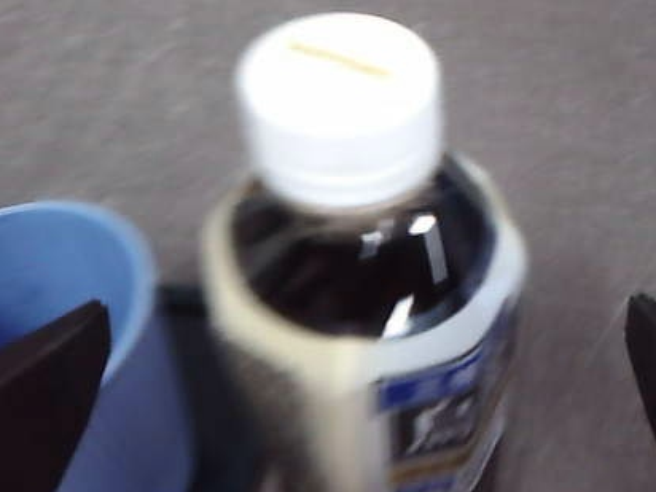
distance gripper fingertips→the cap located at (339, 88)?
4.2 centimeters
